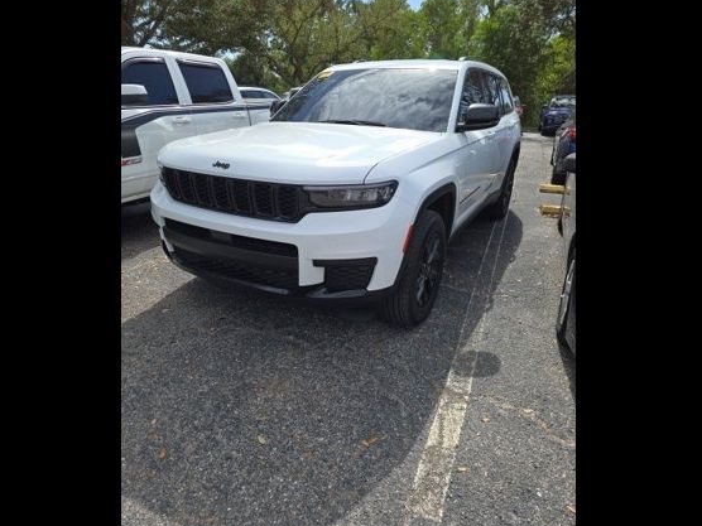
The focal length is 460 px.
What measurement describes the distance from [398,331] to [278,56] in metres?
29.3

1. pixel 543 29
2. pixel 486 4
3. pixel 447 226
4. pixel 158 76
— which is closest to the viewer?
pixel 447 226

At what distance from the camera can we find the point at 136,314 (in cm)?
340

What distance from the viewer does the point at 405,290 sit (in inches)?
115

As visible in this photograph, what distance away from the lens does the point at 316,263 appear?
251 centimetres

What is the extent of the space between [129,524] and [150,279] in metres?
2.53

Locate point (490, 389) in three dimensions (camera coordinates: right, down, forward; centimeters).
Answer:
(80, 73, 265)

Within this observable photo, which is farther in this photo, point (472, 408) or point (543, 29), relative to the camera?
point (543, 29)

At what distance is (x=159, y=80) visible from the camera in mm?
5363

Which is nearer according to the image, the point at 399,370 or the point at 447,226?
the point at 399,370

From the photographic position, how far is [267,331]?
311 centimetres

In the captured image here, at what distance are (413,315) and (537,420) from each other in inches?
39.2

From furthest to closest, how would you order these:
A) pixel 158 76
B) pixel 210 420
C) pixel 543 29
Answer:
pixel 543 29
pixel 158 76
pixel 210 420

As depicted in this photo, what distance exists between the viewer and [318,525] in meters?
1.79

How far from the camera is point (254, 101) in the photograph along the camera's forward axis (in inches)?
279

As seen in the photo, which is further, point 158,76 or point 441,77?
point 158,76

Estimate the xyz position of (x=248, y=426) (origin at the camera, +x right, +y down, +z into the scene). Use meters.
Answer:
(-0.51, 0.81, 2.28)

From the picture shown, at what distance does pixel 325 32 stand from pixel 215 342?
2912 cm

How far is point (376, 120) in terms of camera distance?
3515 millimetres

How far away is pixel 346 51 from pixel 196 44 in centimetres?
1123

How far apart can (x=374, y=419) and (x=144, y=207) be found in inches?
214

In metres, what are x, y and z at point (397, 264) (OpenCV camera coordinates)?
(0.27, 0.01, 2.65)

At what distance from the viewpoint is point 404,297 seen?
2.94m
